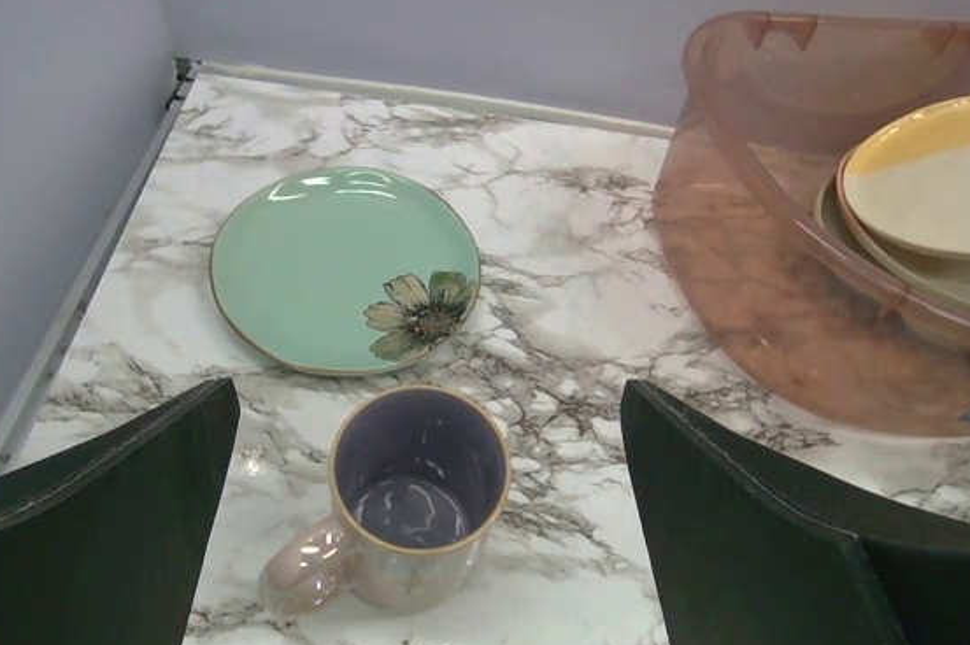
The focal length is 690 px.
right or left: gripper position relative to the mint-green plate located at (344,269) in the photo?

Right

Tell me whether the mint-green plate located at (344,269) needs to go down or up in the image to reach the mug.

Down

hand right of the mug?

Yes

